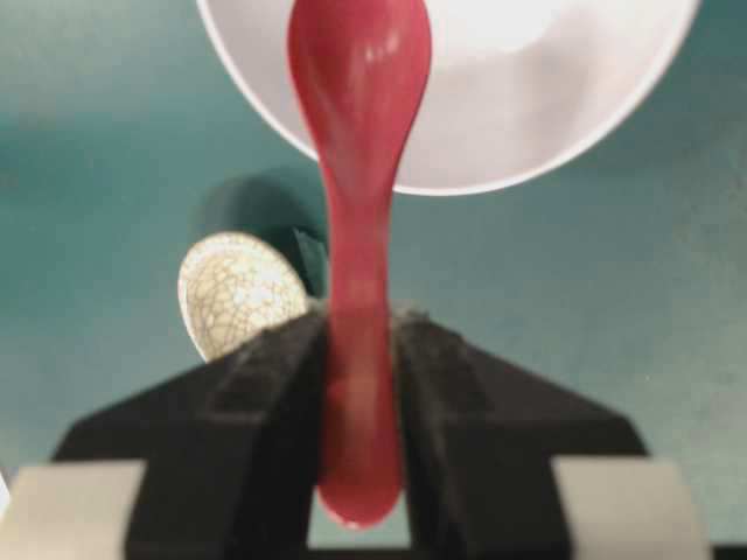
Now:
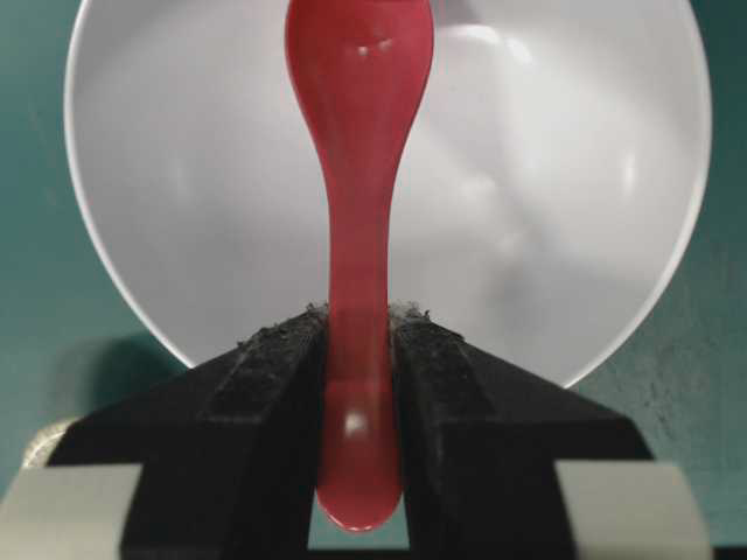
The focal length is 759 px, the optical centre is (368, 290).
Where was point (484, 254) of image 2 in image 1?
[558, 43]
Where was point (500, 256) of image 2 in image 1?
[571, 40]
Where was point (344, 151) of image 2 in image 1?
moved
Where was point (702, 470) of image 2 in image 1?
out of view
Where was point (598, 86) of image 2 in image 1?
out of view
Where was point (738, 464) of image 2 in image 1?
out of view
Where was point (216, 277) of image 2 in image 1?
hidden
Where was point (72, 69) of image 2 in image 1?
out of view
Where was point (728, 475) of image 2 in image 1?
out of view
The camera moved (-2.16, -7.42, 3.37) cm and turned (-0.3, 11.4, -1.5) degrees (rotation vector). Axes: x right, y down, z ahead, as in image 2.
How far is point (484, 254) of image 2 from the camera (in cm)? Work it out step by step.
In image 1: (558, 43)
Lens distortion: small
Without the rotation = (558, 43) rotated by (0.3, -11.4, 1.5) degrees = (410, 49)
Disparity in y = 49 - 254 = -205 px
Pixels from centre = 49 - 290 = -241 px
Depth = (focal length × move down - pixels from centre × move ahead) / disparity = (759 × (-7.42) - (-241) × 3.37) / (-205) = (-5631.78 - (-812.17)) / (-205) = -4819.61 / (-205) = 23.5 cm
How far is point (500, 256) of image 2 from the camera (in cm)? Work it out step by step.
In image 1: (571, 40)
Lens distortion: small
Without the rotation = (571, 40) rotated by (0.3, -11.4, 1.5) degrees = (422, 47)
Disparity in y = 47 - 256 = -209 px
Pixels from centre = 47 - 290 = -243 px
Depth = (focal length × move down - pixels from centre × move ahead) / disparity = (759 × (-7.42) - (-243) × 3.37) / (-209) = (-5631.78 - (-818.91)) / (-209) = -4812.87 / (-209) = 23.0 cm
